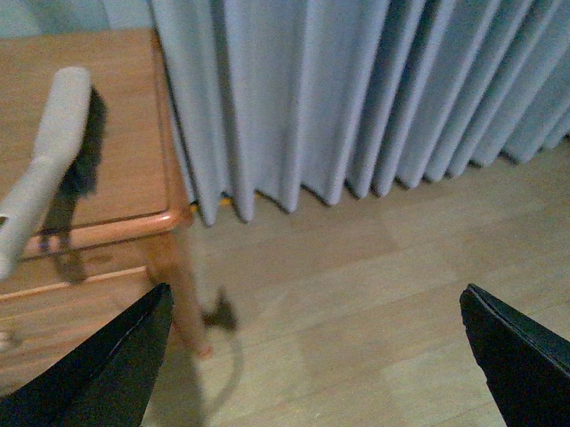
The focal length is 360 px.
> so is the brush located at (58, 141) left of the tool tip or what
yes
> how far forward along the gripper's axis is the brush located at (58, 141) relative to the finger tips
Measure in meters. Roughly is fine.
0.24 m
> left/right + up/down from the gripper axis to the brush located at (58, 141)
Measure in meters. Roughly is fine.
0.22 m left and 0.03 m down
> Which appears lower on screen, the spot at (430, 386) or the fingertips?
the spot at (430, 386)
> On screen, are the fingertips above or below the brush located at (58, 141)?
below
